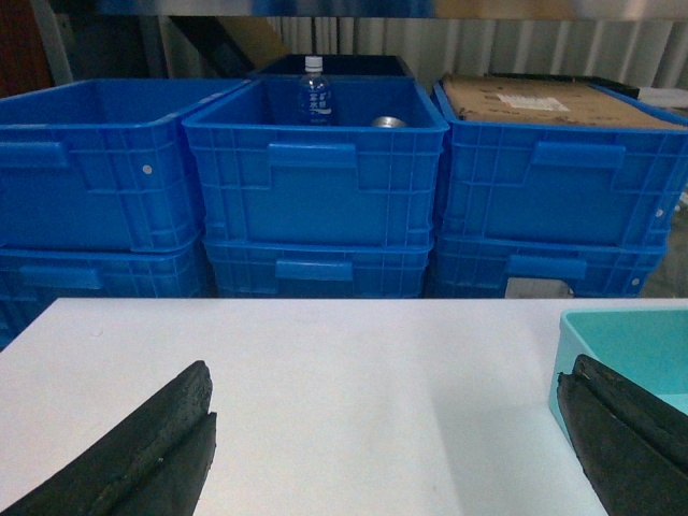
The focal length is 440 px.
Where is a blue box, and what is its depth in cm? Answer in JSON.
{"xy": [347, 183], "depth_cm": 53.4}
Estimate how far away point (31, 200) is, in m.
0.524
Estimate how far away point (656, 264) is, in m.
0.605
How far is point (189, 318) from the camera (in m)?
0.530
